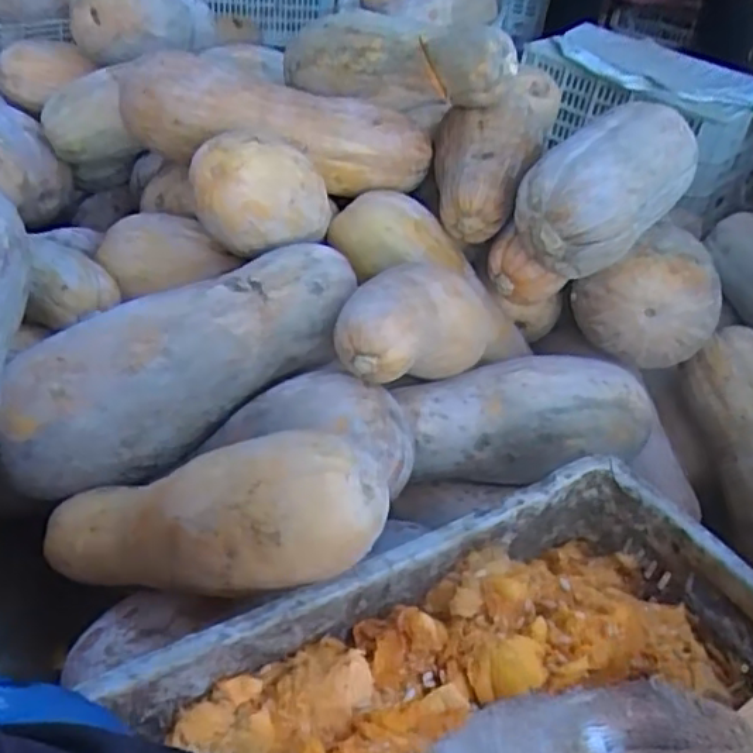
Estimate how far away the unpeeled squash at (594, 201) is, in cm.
93.3
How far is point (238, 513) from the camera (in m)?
0.606
